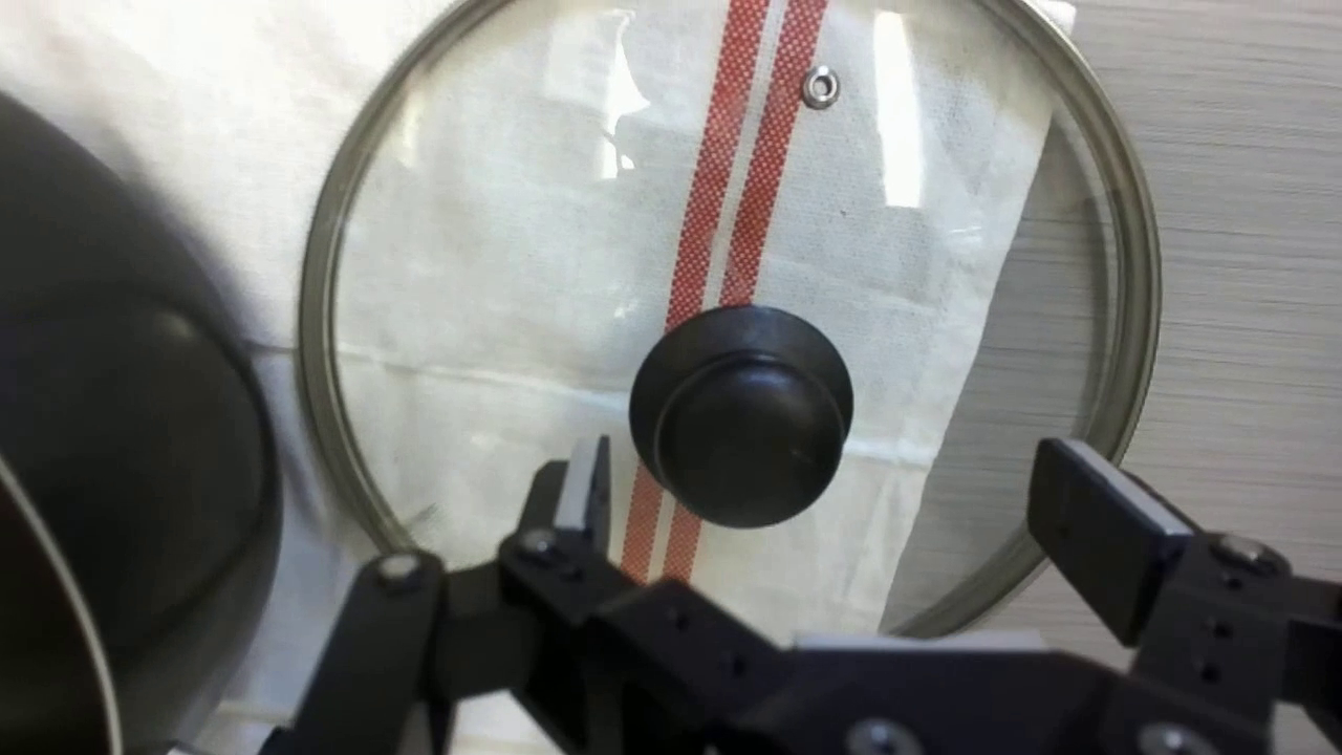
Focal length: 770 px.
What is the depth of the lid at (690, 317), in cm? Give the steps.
Real size ~ 25.2 cm
Endpoints: (301, 317), (1156, 317)
Size in the image = 1156 - 301 = 855 px
Depth = focal length * real size / size in the image = 770 * 25.2 / 855 = 22.7 cm
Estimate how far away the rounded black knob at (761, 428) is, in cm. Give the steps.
Real size ~ 5.6 cm
Endpoints: (667, 333), (823, 490)
Size in the image = sqrt((823 - 667)**2 + (490 - 333)**2) = 221 px
Depth = focal length * real size / size in the image = 770 * 5.6 / 221 = 19.5 cm
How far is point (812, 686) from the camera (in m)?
0.080
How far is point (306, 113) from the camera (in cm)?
20.9
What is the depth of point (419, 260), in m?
0.224
